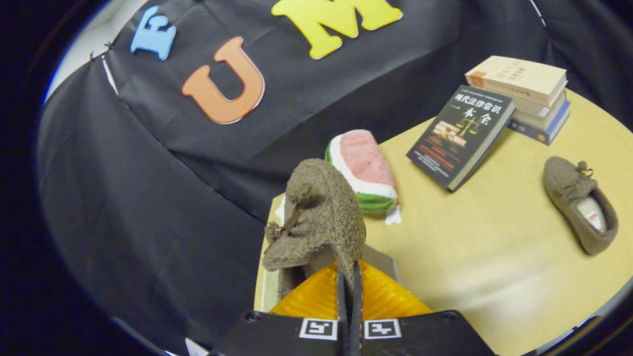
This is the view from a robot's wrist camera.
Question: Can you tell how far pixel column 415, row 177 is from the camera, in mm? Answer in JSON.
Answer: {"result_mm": 517}

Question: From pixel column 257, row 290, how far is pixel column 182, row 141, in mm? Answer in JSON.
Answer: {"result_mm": 764}

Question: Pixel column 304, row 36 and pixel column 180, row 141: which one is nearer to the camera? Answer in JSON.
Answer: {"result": "pixel column 304, row 36"}

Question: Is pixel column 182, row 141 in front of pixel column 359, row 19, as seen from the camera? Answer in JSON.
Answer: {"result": false}

